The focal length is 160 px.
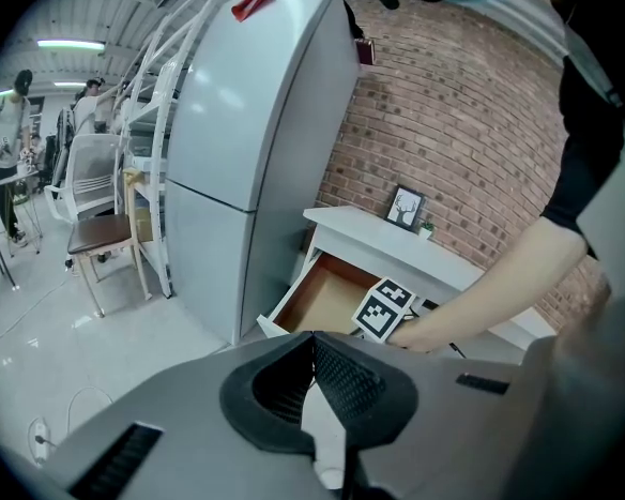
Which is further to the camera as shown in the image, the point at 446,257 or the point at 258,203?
the point at 446,257

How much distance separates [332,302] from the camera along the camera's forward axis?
47.4cm

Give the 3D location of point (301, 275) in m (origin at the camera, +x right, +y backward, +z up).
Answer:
(-0.029, -0.415, -0.067)

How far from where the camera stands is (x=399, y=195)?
2.457 ft

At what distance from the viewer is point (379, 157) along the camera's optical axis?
0.754 meters

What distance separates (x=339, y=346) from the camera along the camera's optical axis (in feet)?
0.268

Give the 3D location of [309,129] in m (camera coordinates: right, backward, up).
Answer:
(-0.008, -0.495, 0.423)

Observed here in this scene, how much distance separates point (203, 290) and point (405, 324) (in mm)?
734

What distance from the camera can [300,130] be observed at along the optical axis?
1.485ft

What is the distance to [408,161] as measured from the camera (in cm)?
70.4

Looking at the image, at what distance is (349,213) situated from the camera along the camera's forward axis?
56.5cm

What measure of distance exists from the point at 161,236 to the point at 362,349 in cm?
96.8

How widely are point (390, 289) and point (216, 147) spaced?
0.549 m

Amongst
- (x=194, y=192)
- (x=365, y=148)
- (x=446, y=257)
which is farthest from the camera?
(x=365, y=148)

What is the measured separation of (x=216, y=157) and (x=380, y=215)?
783mm

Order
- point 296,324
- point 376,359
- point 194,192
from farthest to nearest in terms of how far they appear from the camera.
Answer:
point 194,192 → point 296,324 → point 376,359

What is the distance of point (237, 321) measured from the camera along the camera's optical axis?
23.89 inches

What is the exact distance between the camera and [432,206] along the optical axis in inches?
28.20

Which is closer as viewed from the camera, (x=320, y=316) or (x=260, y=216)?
(x=320, y=316)

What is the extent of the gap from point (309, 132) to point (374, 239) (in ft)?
1.482

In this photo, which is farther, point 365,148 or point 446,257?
point 365,148

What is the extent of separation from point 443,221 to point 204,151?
3.495 ft

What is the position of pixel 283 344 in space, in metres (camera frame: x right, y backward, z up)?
(-0.017, -0.086, -0.055)
